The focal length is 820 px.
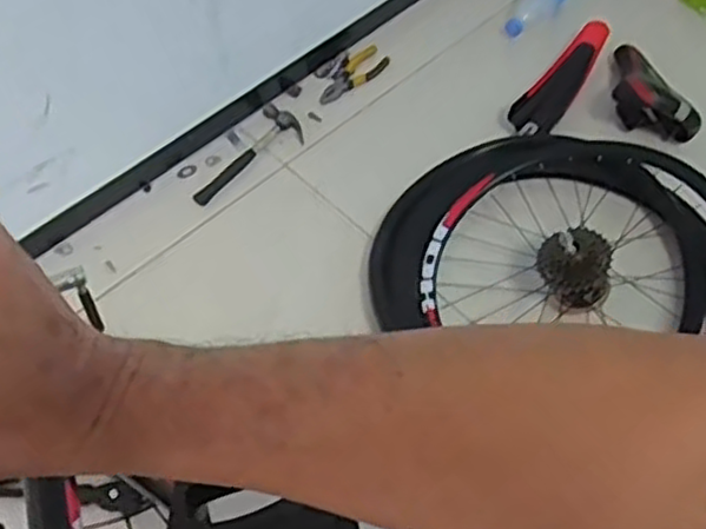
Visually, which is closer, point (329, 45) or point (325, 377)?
point (325, 377)

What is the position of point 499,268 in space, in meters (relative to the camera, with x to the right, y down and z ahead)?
(0.217, 0.005, 1.212)

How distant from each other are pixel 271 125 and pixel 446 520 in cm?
114.8

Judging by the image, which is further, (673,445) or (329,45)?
(329,45)

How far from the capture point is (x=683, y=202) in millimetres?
1197

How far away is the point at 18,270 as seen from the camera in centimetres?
28.1

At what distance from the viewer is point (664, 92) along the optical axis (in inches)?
50.38

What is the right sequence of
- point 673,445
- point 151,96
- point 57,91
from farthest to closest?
point 151,96
point 57,91
point 673,445

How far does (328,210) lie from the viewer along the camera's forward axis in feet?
4.289

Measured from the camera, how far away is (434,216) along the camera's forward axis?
4.156 ft

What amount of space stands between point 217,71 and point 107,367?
40.82 inches

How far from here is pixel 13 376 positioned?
269mm

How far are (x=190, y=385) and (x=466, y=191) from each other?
1037 mm

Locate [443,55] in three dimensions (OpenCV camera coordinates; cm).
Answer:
(15.8, -36.3, 142.9)

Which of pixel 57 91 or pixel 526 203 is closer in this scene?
pixel 57 91

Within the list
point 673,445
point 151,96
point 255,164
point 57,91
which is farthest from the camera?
point 255,164

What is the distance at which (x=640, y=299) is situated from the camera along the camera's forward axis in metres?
1.075

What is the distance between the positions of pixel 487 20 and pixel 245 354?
4.053 feet

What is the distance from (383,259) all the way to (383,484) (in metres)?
0.930

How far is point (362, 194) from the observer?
1.307 m

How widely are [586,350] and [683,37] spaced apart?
1.414m

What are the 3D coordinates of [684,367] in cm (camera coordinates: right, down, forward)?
(12.0, 3.7, 29.1)

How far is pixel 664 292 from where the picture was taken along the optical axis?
110.2 cm
